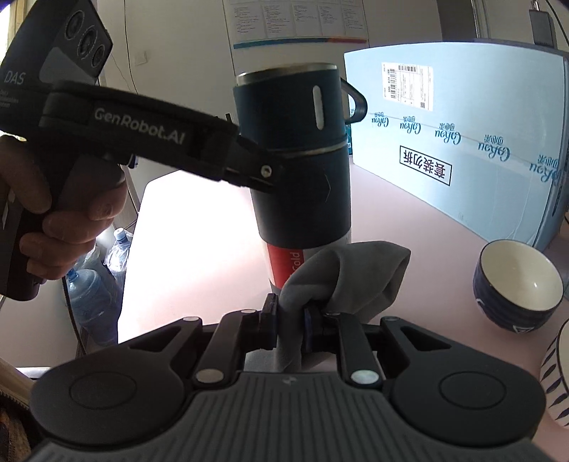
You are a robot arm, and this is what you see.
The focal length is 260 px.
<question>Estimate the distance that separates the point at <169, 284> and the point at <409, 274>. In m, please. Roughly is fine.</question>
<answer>0.31 meters</answer>
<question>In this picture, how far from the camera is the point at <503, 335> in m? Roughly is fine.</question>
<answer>0.19 meters</answer>
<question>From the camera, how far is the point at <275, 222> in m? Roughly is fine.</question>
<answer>0.15 meters</answer>
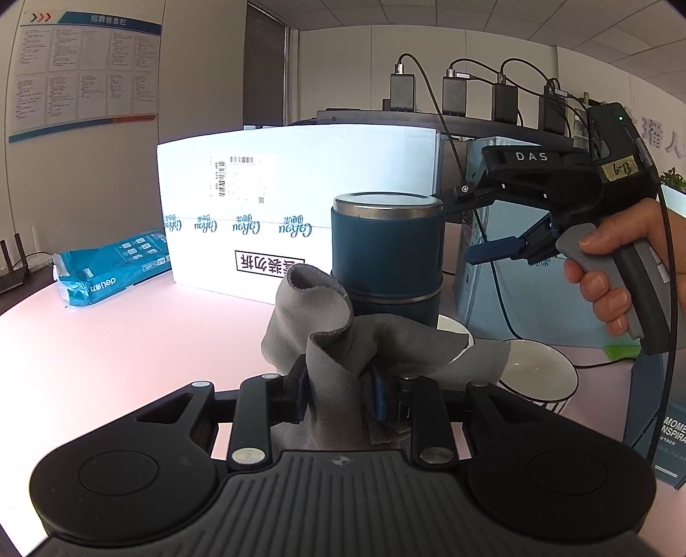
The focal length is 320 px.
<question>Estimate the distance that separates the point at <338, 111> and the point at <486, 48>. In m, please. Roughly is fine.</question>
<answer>3.95 meters</answer>
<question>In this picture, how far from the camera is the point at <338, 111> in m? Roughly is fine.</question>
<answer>0.47 meters</answer>
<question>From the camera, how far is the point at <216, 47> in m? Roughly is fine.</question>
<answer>2.08 meters</answer>
